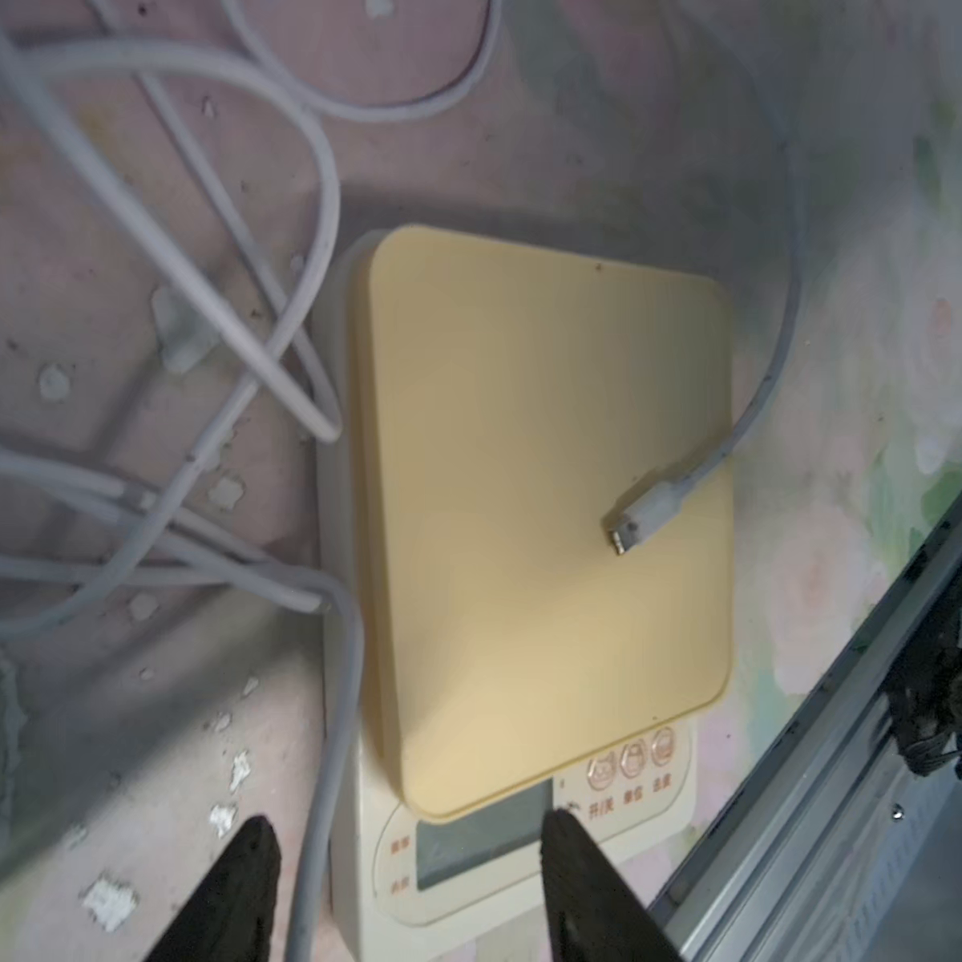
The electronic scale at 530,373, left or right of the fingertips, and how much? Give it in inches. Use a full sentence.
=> The left-right offset of the electronic scale at 530,373 with respect to the end effector is 1.2 in to the right.
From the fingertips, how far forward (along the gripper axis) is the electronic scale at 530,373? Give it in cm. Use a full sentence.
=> The approach depth from the fingertips to the electronic scale at 530,373 is about 6.8 cm.
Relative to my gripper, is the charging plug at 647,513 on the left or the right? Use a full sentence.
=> Aligning the TCP with the charging plug at 647,513 requires a shift to the right.
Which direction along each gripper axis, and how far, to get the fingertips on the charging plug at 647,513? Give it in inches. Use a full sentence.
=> The gripper should go 2.6 in to the right, 0.8 in up and 2.7 in forward.
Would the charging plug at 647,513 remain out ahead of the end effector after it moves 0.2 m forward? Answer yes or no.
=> No
